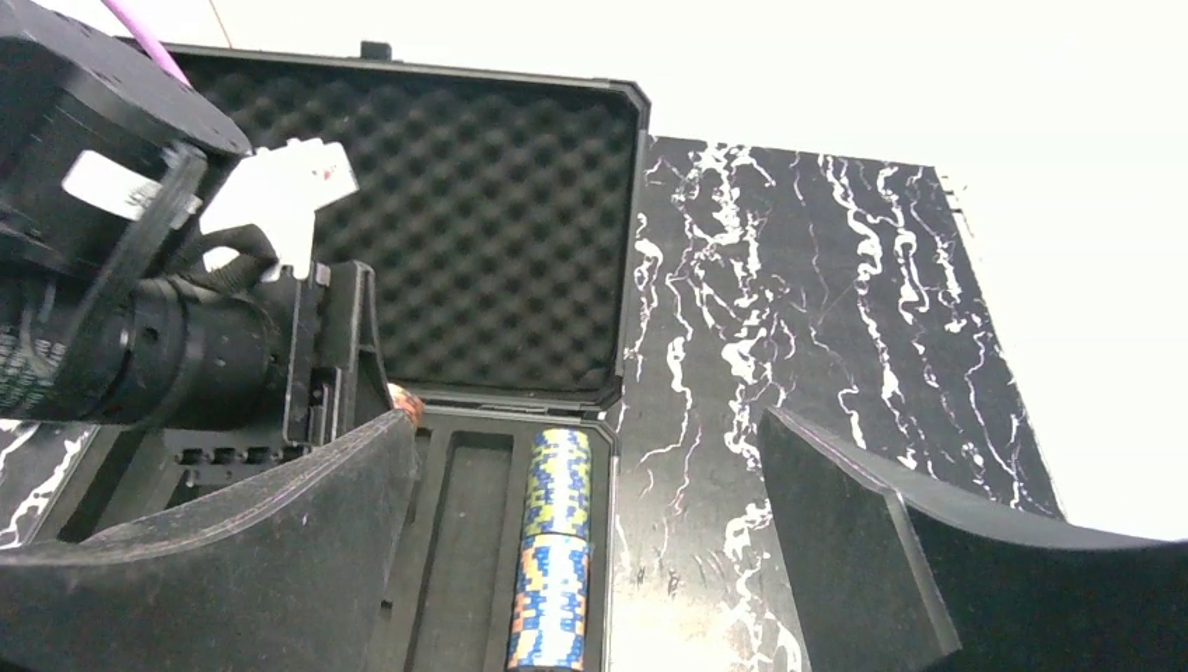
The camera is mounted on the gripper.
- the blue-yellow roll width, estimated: 3.7 cm
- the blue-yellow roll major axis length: 6.4 cm
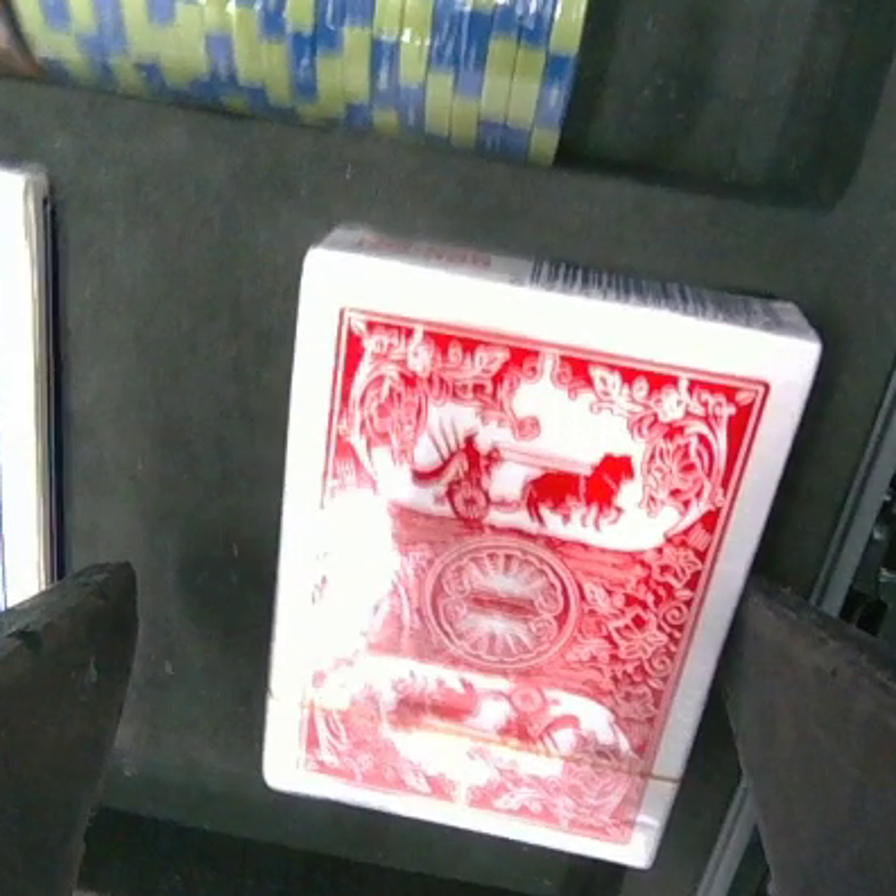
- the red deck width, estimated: 6.5 cm
